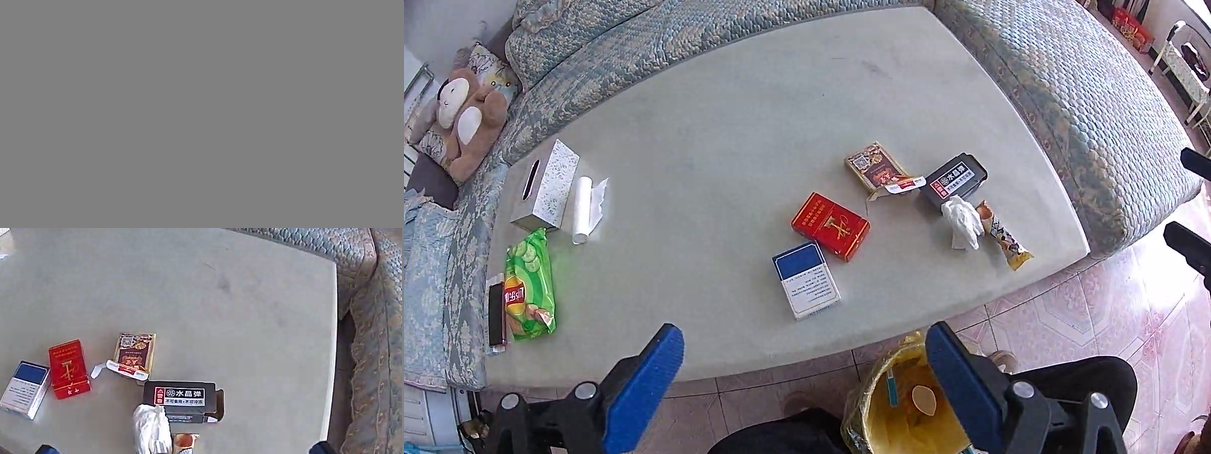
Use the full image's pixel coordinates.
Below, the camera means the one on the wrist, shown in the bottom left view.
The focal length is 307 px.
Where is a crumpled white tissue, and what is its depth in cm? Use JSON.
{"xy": [151, 430], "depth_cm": 36.8}
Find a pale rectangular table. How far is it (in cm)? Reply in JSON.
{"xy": [237, 301], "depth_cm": 57.3}
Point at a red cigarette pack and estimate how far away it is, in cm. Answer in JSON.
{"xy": [68, 369], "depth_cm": 44.1}
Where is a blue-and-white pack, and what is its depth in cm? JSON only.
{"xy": [25, 389], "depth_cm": 41.8}
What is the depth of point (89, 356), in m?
0.487
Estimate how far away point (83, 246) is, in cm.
67.7
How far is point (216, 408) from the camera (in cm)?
40.7
